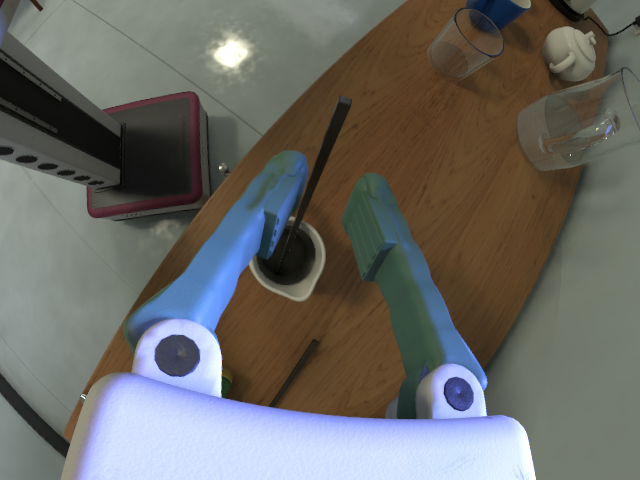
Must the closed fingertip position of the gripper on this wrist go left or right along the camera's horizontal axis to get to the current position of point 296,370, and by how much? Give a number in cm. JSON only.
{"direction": "left", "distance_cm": 3.1}

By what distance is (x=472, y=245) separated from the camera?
0.387 m

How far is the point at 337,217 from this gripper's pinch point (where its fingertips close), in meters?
0.223

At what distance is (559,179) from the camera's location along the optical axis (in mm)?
422

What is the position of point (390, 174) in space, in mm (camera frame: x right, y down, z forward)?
(87, -81, 367)

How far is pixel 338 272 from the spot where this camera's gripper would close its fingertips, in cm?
23.1

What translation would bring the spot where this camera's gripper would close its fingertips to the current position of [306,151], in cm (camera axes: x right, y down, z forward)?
(-1.9, -8.2, 21.6)

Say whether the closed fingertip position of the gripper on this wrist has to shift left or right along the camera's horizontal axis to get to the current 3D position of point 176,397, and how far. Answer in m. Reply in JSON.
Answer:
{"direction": "left", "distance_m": 0.024}

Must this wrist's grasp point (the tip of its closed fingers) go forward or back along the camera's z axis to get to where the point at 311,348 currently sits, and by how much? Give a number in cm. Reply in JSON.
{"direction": "forward", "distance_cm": 21.1}

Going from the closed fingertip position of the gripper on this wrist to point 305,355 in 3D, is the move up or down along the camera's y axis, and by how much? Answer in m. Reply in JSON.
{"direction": "down", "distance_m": 0.157}

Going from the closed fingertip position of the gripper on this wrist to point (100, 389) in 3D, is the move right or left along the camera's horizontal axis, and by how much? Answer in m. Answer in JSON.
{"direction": "left", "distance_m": 0.035}

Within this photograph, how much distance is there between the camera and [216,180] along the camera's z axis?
3.668 ft

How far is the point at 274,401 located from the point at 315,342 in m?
0.093

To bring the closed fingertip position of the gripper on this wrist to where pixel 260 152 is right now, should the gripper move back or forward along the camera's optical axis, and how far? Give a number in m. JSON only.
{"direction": "forward", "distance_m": 0.207}

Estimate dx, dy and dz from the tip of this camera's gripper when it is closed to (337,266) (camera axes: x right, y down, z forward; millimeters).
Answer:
(18, 52, 222)

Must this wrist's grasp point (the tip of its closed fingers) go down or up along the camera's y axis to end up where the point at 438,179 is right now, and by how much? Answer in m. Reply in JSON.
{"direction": "up", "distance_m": 0.058}

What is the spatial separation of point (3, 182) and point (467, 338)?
74.81 inches

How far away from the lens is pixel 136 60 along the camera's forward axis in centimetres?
104.6

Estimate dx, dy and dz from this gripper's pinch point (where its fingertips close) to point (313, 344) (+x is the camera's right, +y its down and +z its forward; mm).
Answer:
(-10, 143, 211)
